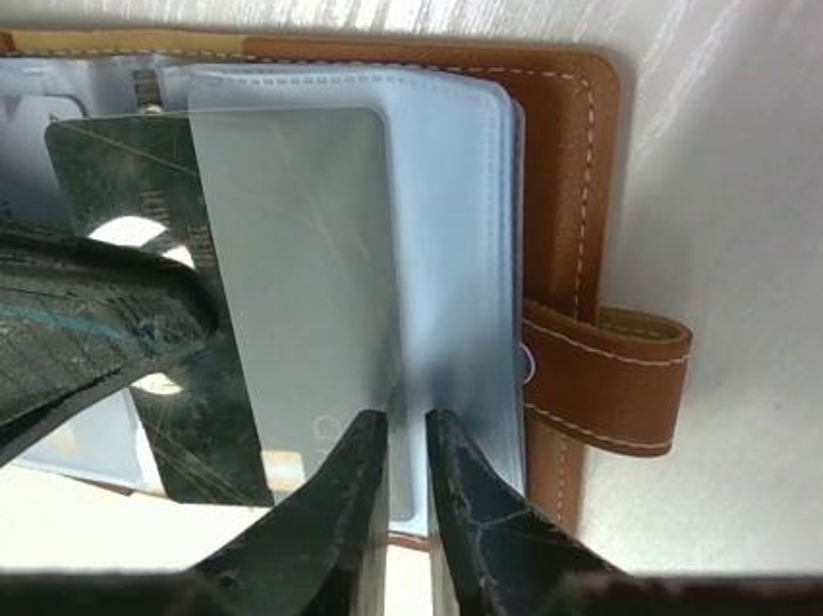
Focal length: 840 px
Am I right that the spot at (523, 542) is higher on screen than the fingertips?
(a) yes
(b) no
b
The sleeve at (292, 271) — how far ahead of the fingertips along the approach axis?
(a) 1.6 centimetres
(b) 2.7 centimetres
a
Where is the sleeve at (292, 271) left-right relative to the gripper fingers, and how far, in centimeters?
1.9 centimetres left
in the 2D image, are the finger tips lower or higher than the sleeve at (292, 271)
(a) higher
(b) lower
b
